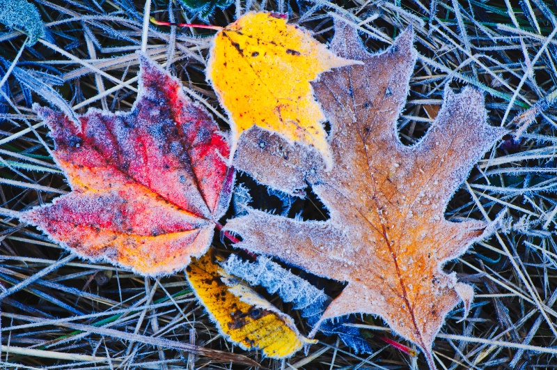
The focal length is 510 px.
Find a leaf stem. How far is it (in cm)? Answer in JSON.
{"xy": [399, 346], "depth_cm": 20.2}
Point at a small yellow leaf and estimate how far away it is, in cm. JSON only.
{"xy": [271, 78], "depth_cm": 16.9}
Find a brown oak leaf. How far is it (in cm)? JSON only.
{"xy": [376, 192], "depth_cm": 18.1}
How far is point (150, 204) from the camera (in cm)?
18.3
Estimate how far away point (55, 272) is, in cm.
21.1
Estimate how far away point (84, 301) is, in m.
0.21
